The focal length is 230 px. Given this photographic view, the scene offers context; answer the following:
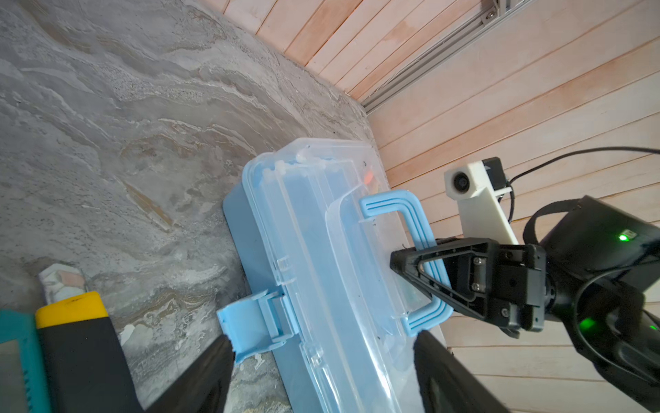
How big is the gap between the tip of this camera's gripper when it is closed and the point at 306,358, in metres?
0.12

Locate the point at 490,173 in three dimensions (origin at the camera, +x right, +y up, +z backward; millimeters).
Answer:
(165, 37, -228)

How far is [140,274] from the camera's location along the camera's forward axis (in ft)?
0.61

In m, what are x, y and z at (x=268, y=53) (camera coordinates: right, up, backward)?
(-0.097, 0.267, -0.412)

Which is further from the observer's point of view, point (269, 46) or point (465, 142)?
point (465, 142)

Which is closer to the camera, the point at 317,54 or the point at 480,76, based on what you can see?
the point at 317,54

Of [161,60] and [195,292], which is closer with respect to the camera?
[195,292]

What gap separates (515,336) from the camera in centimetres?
19.1

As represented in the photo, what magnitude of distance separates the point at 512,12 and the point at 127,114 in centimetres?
78.9

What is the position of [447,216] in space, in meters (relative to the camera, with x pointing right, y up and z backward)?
(0.354, -0.008, -0.659)

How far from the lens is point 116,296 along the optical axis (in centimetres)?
17.2

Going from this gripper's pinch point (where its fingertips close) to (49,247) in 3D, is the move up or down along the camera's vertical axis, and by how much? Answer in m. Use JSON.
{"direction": "up", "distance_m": 0.030}

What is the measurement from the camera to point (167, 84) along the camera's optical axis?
25.2 centimetres

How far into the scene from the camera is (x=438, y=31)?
1.901ft

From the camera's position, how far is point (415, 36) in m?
0.57

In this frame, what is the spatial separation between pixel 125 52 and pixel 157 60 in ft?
0.09

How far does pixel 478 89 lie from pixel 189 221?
2.349ft

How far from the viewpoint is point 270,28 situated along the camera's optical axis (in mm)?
433

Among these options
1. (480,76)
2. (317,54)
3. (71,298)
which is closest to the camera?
(71,298)

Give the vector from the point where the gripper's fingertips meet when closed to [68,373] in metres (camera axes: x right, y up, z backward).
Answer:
(-0.151, -0.038, -0.043)

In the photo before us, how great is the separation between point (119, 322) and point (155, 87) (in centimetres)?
21.1

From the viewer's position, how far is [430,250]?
0.20 m

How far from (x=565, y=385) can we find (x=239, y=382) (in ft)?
2.47

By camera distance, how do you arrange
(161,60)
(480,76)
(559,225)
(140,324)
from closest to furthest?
(140,324)
(559,225)
(161,60)
(480,76)

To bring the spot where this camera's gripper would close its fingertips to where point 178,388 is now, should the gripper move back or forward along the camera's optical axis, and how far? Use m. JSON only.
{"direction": "back", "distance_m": 0.028}

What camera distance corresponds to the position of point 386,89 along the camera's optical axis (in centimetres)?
70.6

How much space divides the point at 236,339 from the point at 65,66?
25.1 cm
